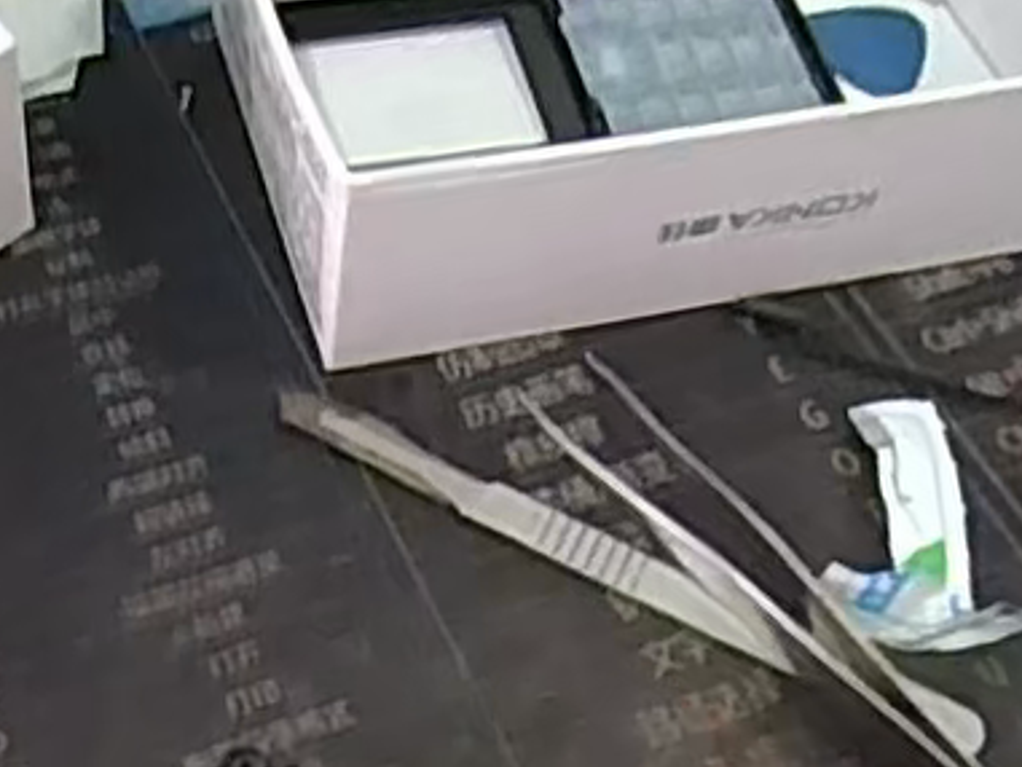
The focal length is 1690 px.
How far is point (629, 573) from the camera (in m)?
0.299
